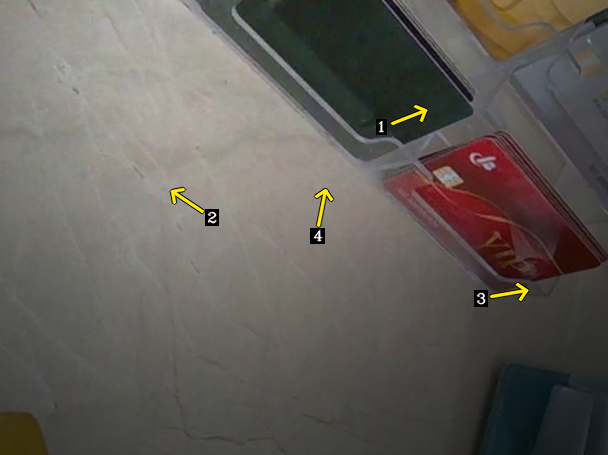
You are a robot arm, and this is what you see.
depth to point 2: 225 millimeters
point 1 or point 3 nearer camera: Point 1
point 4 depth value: 254 millimeters
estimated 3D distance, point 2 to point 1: 93 millimeters
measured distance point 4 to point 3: 130 millimeters
